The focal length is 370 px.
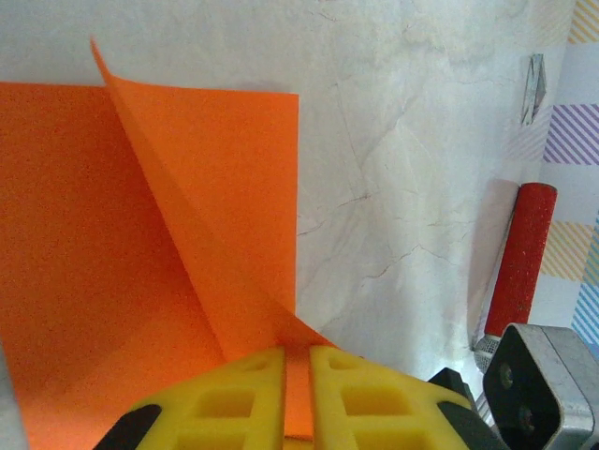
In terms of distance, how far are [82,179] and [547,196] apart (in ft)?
1.548

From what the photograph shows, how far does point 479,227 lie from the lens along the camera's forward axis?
1.142ft

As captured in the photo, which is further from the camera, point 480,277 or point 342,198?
point 480,277

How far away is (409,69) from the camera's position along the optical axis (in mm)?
193

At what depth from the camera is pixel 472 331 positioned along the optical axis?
407 millimetres

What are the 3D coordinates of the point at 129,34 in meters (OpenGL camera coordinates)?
(-0.040, 0.047, -0.089)

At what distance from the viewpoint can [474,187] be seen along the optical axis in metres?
0.315

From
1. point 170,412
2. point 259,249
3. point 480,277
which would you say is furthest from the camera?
point 480,277

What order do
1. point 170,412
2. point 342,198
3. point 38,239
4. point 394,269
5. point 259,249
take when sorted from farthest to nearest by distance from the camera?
point 394,269 → point 342,198 → point 259,249 → point 38,239 → point 170,412

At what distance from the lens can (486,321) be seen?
423 mm

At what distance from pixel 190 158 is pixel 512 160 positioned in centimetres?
40.1

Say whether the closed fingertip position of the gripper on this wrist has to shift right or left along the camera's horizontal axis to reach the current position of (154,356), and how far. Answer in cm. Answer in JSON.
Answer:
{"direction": "left", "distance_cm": 4.2}

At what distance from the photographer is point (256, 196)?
12.6 centimetres

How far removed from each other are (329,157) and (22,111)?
108 millimetres

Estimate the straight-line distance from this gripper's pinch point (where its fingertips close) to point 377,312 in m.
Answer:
0.136

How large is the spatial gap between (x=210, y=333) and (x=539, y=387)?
0.113 meters

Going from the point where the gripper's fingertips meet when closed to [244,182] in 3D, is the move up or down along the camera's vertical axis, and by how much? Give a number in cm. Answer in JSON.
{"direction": "up", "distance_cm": 5.0}

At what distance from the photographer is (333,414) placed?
0.060 m

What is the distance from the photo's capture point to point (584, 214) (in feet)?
1.760

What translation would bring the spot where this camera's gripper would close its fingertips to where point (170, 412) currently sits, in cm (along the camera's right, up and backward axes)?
(-2.2, 0.4, 3.1)

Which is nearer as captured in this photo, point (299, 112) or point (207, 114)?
point (207, 114)

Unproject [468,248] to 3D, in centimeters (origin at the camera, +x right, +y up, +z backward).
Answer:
(15.9, -2.1, -33.5)

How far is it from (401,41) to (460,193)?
148mm

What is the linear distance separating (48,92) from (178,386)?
0.222 ft

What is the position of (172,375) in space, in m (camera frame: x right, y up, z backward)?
(-0.038, -0.046, -0.114)

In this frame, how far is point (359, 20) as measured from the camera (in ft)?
0.506

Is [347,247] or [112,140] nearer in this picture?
[112,140]
